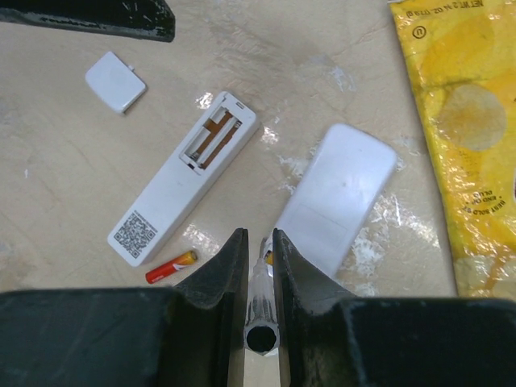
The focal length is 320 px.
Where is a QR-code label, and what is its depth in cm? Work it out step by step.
Position in the image: (135, 234)
Edge pixels: (124, 246), (147, 221)
Size in the image = sqrt((147 - 124)**2 + (246 - 221)**2) = 34 px
True size ~ 2.7 cm
Depth = focal length * true size / size in the image = 320 * 2.7 / 34 = 25.4 cm
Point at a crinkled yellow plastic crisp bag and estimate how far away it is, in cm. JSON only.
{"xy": [457, 43], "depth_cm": 21.7}
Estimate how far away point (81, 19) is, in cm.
11.6
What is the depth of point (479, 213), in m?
0.204
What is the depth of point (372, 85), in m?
0.238
